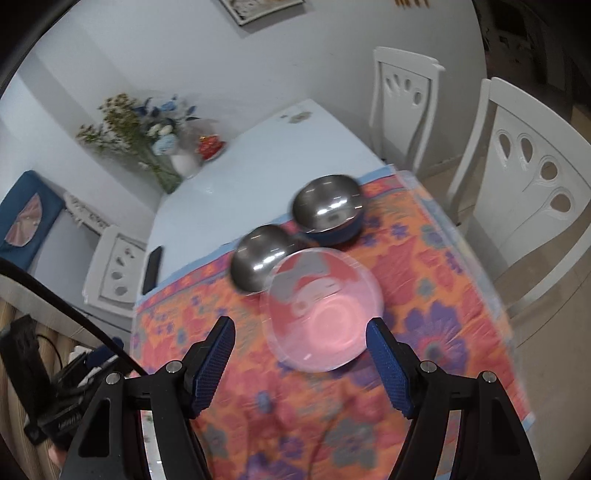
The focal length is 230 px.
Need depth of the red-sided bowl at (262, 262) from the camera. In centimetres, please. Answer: Approximately 37.5cm.
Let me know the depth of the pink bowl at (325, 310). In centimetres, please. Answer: Approximately 31.1cm.
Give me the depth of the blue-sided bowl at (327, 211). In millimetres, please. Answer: Approximately 369mm.
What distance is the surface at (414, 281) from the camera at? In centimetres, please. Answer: Approximately 27.1cm.
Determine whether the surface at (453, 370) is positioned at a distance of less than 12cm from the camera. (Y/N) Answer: N.
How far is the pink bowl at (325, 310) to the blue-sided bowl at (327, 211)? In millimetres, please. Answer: Approximately 164mm.
